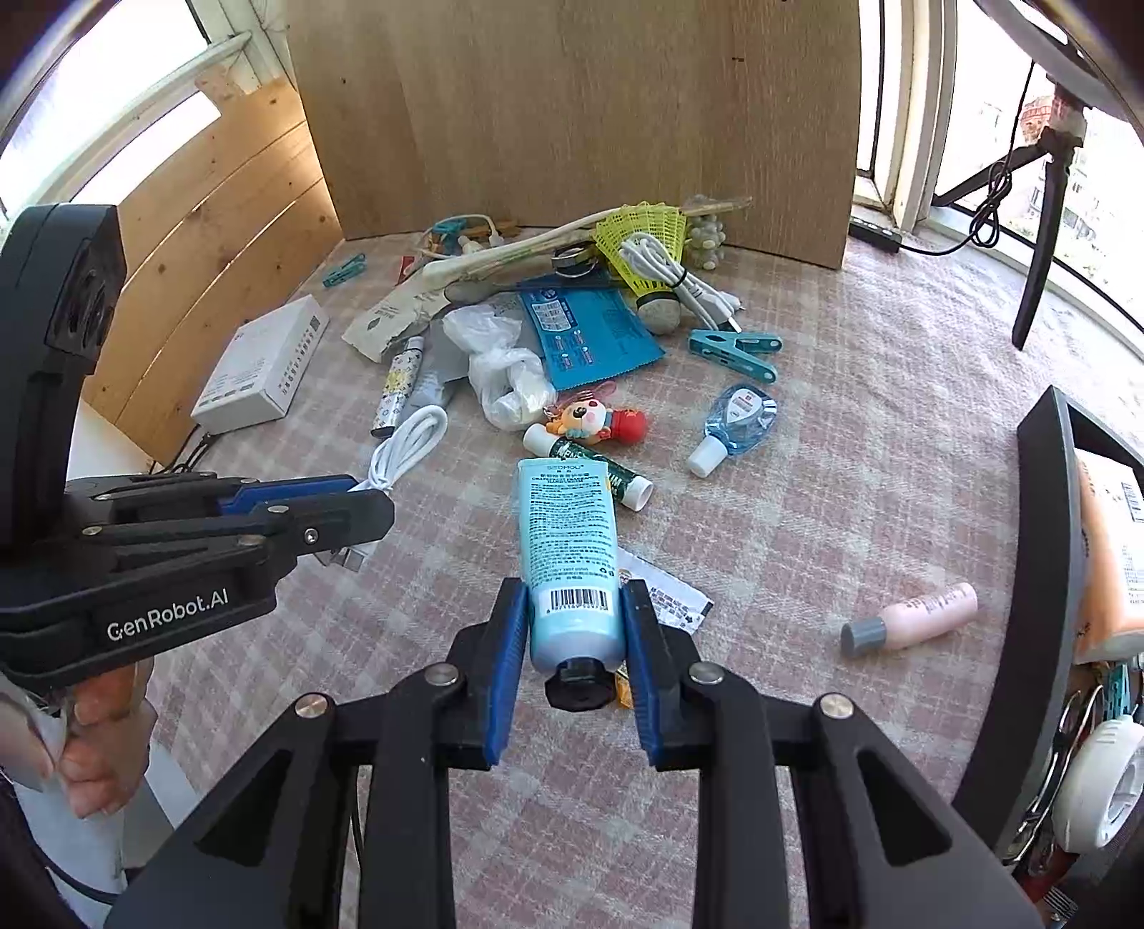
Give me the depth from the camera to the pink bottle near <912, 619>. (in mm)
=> around 137 millimeters
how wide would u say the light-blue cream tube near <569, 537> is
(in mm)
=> around 24 millimeters
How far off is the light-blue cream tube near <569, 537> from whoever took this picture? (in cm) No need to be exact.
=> around 13 centimeters
